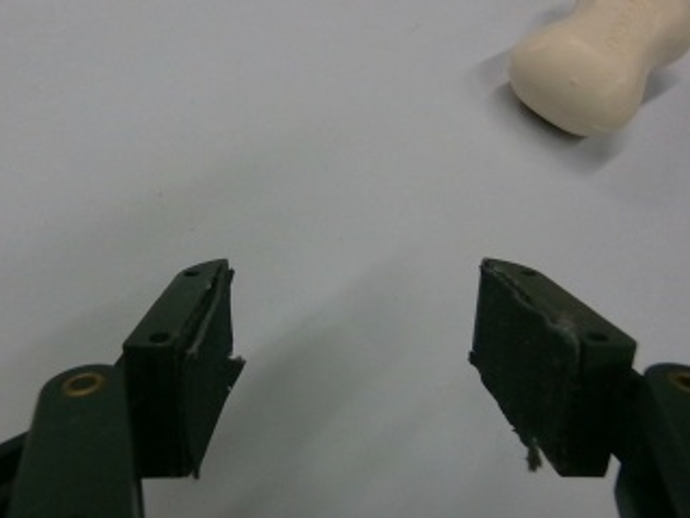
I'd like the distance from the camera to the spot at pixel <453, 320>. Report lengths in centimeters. Maybe 15.2 centimeters.
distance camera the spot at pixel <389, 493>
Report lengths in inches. It's 4.9 inches away.
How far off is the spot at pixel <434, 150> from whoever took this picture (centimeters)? 18.6 centimeters or so.
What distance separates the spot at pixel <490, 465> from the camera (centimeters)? The spot at pixel <490, 465> sits about 13.3 centimeters away.
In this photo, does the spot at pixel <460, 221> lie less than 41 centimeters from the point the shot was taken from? Yes.
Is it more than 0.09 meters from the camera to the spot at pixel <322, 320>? Yes.
